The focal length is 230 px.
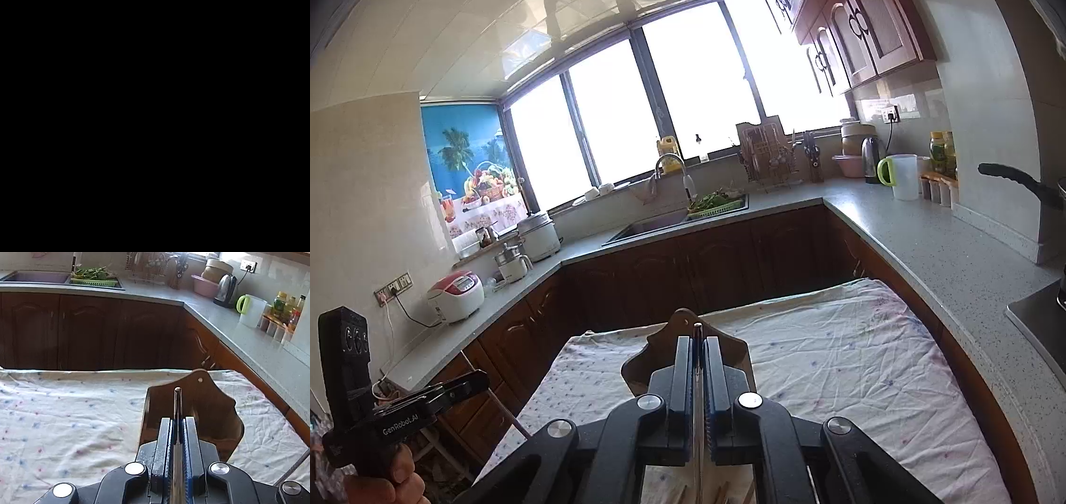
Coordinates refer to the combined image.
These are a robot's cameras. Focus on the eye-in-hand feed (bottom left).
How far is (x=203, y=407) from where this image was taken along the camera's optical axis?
0.362m

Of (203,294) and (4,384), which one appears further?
(203,294)

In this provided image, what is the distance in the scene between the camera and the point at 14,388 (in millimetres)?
477

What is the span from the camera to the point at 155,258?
146.4 centimetres

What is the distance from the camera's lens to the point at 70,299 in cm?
115.1

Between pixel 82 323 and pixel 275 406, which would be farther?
pixel 82 323

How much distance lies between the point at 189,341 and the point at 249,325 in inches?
13.55

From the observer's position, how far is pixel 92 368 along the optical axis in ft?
4.664

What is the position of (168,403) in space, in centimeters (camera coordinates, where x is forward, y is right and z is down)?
(35.6, 2.0, 3.9)

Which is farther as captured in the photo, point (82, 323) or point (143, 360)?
point (143, 360)

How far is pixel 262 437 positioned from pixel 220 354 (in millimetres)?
526

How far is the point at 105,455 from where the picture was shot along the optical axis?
1.290 ft

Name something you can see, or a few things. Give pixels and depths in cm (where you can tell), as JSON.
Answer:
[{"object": "cloth-covered table", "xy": [43, 431], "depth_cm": 40.3}, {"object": "sink", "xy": [35, 277]}, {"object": "kettle", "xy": [226, 291], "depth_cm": 140.6}, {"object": "brown wooden holder", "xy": [217, 398], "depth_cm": 35.7}]

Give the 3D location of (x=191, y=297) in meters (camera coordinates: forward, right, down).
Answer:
(1.508, 0.244, -0.549)

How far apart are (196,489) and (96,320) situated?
1289 millimetres

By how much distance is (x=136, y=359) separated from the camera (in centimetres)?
146.7

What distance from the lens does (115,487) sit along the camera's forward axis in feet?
0.227

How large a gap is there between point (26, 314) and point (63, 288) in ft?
0.863
